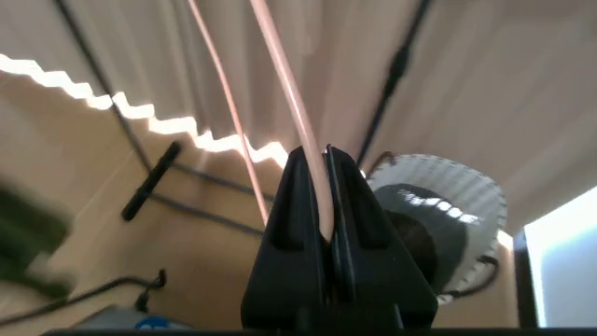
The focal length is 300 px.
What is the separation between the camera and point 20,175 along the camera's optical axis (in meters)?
1.137

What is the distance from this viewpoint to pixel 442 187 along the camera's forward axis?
0.906 meters

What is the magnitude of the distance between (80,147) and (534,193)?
1697 mm

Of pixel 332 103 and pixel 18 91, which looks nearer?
pixel 332 103

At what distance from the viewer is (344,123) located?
1.078 meters

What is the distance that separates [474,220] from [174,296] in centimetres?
92.1

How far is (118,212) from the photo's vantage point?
1084 mm

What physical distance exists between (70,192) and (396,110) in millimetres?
1185

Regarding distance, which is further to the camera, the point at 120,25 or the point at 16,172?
the point at 16,172

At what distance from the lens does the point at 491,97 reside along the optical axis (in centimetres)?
87.8

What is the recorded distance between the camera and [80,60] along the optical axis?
1.073 metres

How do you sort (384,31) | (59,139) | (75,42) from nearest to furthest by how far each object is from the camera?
(384,31), (75,42), (59,139)

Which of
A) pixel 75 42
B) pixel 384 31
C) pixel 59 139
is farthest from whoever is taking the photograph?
pixel 59 139

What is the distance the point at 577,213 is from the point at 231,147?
1.193 metres

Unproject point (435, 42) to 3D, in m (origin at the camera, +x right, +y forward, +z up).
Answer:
(0.356, 0.779, 0.319)

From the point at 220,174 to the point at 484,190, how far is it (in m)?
0.889

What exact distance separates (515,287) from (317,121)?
0.917m

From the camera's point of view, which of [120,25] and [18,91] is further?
[18,91]

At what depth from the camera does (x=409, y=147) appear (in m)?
1.096

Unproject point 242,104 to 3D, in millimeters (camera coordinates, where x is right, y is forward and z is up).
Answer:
(-187, 1082, 223)

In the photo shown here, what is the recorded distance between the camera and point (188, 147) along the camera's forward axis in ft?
4.119

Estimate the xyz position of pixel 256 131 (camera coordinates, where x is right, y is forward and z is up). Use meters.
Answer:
(-0.152, 1.171, 0.138)

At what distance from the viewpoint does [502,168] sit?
1077mm
